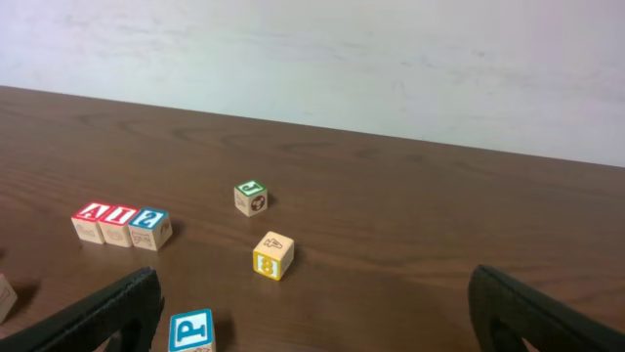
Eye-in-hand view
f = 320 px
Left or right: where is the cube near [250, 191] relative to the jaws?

left

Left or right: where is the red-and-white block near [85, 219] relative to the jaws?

left

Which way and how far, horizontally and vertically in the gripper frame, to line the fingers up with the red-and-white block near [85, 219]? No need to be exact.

9 inches to the left and 4 inches down

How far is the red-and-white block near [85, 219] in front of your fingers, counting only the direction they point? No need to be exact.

approximately 8 inches

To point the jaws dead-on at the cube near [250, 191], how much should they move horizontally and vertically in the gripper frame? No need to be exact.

3 inches to the left and 4 inches down

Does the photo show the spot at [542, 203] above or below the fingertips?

above

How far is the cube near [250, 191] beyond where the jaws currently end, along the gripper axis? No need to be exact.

approximately 10 inches

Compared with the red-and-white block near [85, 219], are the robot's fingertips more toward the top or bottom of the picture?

bottom

